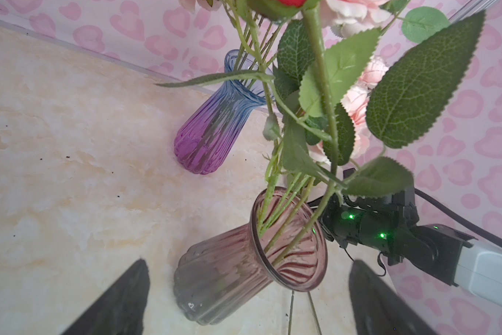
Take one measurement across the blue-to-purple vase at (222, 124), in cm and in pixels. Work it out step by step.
Real span ≈ 8.1 cm
Opposite edges: (199, 108), (237, 135)
Apparent span = √((237 - 199)² + (135 - 108)²) = 47 px
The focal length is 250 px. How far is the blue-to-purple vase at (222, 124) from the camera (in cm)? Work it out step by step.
Distance from the camera = focal length × real span / apparent span = 250 × 8.1 / 47 = 43.1 cm
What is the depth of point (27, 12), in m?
0.457
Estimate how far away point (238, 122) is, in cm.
42.1
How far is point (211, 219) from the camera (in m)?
0.453
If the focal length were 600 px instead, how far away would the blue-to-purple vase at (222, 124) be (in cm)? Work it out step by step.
Distance from the camera = focal length × real span / apparent span = 600 × 8.1 / 47 = 103.4 cm
